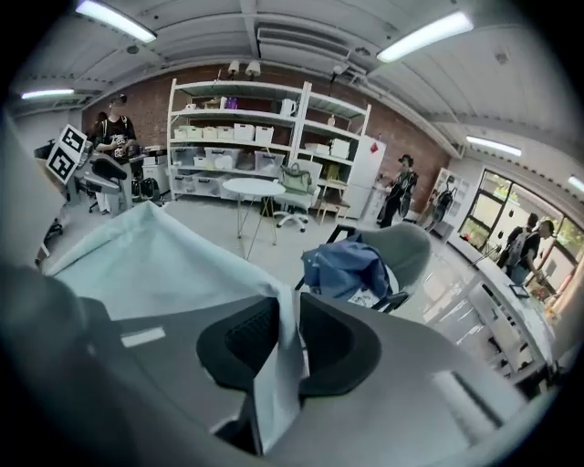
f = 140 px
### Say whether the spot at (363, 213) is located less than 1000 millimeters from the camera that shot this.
No.

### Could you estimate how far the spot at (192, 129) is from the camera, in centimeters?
Somewhere near 147.5 centimeters.

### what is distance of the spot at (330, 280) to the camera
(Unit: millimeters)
Around 534 millimeters.

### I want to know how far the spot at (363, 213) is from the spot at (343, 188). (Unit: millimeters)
About 843 millimeters apart.

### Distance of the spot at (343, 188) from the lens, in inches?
Close to 85.5 inches.

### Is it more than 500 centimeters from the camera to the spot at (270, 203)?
No.

